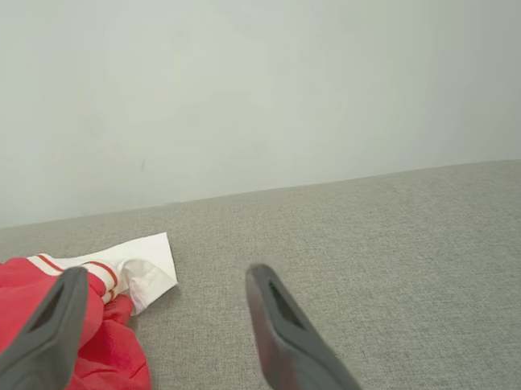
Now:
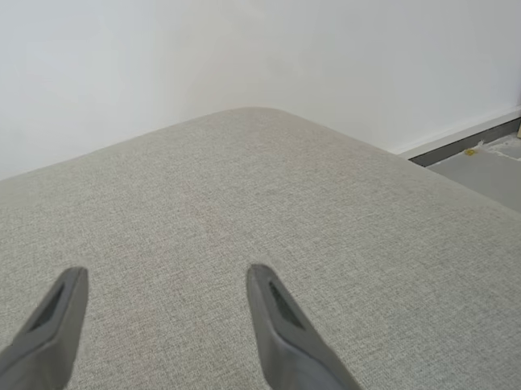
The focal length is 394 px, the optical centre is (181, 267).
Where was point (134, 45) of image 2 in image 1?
[409, 74]
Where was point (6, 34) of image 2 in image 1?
[284, 52]
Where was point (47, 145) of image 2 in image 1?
[286, 162]
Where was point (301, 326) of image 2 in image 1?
on the gripper
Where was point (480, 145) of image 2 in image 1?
out of view
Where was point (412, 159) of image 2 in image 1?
out of view
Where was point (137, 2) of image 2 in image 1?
[427, 30]
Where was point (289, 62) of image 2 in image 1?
out of view
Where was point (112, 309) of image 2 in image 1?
[456, 376]
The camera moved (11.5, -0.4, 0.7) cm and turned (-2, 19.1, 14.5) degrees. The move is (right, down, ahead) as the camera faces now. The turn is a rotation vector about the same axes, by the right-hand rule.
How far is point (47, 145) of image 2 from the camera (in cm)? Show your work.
Match in image 1: (286, 162)
Lens distortion: small
Without the rotation = (286, 162) rotated by (2, -19.1, -14.5) degrees = (123, 143)
Shift in x = 123 - 47 = 76 px
Pixels from centre = 123 - 181 = -58 px
Depth = (focal length * move right - pixels from centre * move ahead) / shift = (394 * 11.5 - (-58) * 0.7) / 76 = (4531 - (-40.6)) / 76 = 4571.6 / 76 = 60.2 cm
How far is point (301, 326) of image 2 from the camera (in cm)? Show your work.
Match in image 1: it moves with the camera, so can't triangulate
Depth ≈ 8.9 cm
